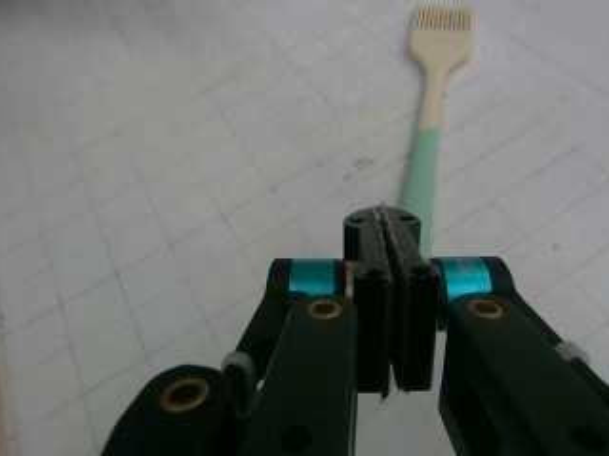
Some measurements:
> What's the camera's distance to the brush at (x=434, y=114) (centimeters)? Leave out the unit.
18.5
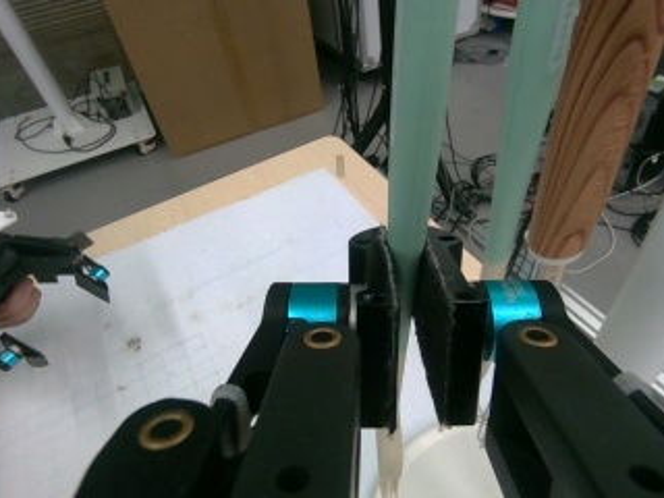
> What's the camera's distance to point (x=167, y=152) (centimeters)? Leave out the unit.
205.0
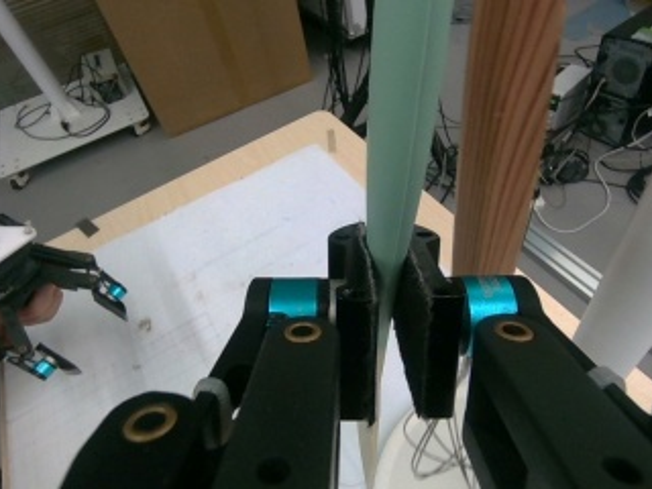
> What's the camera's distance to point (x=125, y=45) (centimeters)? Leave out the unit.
169.0
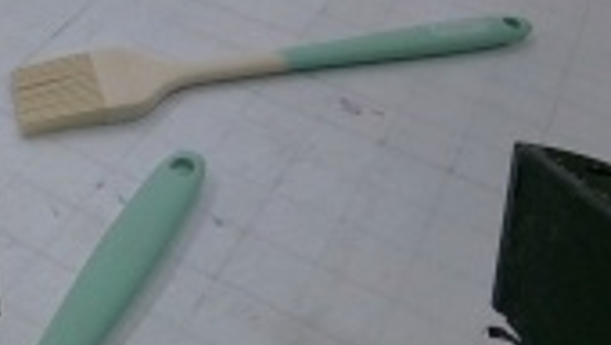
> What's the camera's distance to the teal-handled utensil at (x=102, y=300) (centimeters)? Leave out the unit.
20.8
